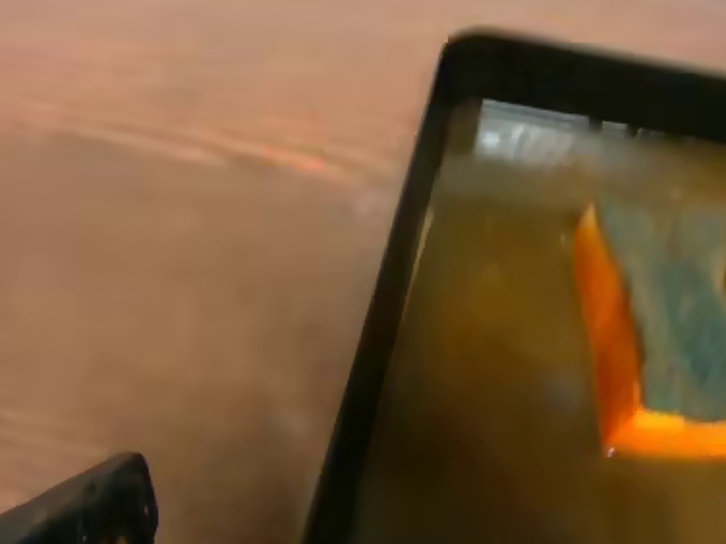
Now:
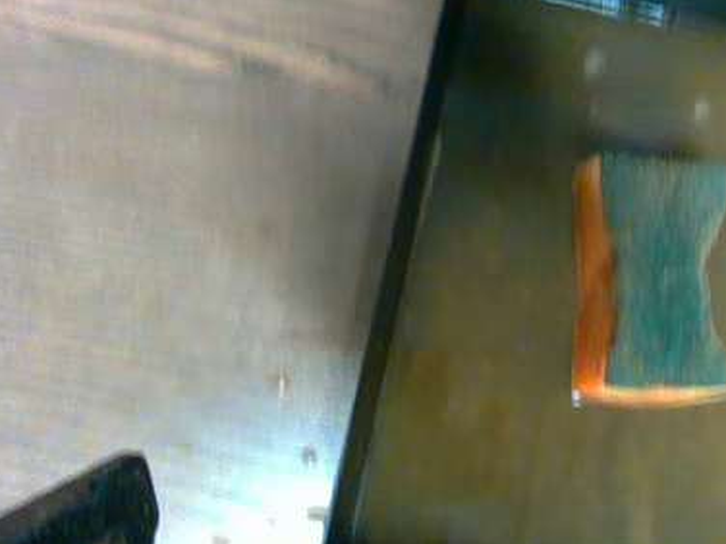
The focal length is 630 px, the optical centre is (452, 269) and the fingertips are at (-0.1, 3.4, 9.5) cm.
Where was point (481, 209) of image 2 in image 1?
[477, 269]
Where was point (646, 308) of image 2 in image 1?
[672, 330]
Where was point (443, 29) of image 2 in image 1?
[431, 121]
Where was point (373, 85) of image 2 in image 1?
[365, 182]
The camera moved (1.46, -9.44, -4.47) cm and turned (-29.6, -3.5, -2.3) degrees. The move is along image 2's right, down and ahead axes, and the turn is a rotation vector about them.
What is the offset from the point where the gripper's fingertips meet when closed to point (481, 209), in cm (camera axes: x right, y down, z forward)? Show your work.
In image 1: (477, 269)
Lens distortion: small
Corrected for the turn = (477, 269) rotated by (29.6, 3.5, 2.3) degrees = (531, -88)
Disparity in y = -88 - 209 = -297 px
Pixels from centre = -88 - 269 = -357 px
Depth = (focal length * move down - pixels from centre * move ahead) / disparity = (630 * (-9.44) - (-357) * (-4.47)) / (-297) = (-5947.2 - 1595.79) / (-297) = -7542.99 / (-297) = 25.4 cm
Right of the camera = (x - centre x) * depth / focal length = (481 - 452) * 25.4 / 630 = 1.2 cm
Down from the camera = (y - centre y) * depth / focal length = (209 - 269) * 25.4 / 630 = -2.4 cm
Offset = (right, down, depth) - fingertips = (1.2, -2.4, 25.4) - (-0.1, 3.4, 9.5) = (1.3, -5.8, 15.9) cm
Between the fingers? no
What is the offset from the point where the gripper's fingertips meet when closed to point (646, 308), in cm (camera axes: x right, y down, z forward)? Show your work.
In image 1: (672, 330)
Lens distortion: small
Corrected for the turn = (672, 330) rotated by (29.6, 3.5, 2.3) degrees = (743, -4)
Disparity in y = -4 - 308 = -312 px
Pixels from centre = -4 - 269 = -273 px
Depth = (focal length * move down - pixels from centre * move ahead) / disparity = (630 * (-9.44) - (-273) * (-4.47)) / (-312) = (-5947.2 - 1220.31) / (-312) = -7167.51 / (-312) = 23.0 cm
Right of the camera = (x - centre x) * depth / focal length = (646 - 452) * 23.0 / 630 = 7.1 cm
Down from the camera = (y - centre y) * depth / focal length = (308 - 269) * 23.0 / 630 = 1.4 cm
Offset = (right, down, depth) - fingertips = (7.1, 1.4, 23.0) - (-0.1, 3.4, 9.5) = (7.2, -2.0, 13.5) cm
Between the fingers? no
